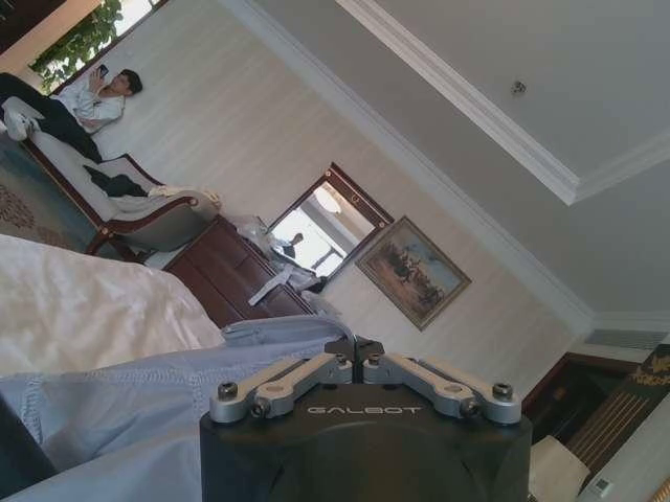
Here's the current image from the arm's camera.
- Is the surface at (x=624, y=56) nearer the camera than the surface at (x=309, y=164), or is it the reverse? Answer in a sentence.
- Pretty sure it's the surface at (x=624, y=56).
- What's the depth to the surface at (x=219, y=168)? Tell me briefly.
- About 3.7 m.
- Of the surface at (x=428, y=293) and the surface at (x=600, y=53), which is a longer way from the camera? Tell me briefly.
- The surface at (x=428, y=293), by depth.
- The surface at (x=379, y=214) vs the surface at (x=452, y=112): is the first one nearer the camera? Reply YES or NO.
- NO
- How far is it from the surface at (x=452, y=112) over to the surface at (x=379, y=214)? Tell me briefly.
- 1.1 m or so.
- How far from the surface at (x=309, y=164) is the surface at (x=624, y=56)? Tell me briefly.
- Around 2.4 m, point to point.
